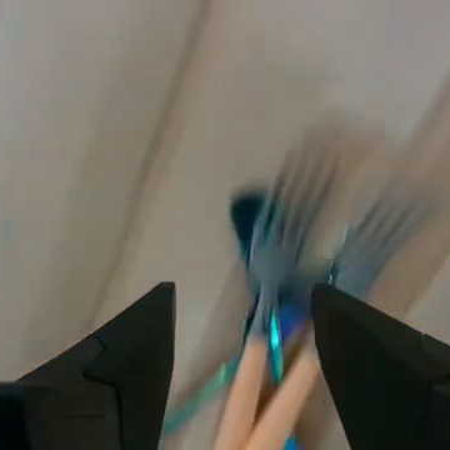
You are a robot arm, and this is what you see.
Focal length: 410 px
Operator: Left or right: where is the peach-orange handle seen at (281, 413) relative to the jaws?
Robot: right
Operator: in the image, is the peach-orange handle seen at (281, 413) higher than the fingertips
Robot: no
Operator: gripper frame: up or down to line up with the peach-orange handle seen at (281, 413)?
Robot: down
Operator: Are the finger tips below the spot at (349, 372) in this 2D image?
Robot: no
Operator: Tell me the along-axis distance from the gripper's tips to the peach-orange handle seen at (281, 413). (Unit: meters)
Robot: 0.072
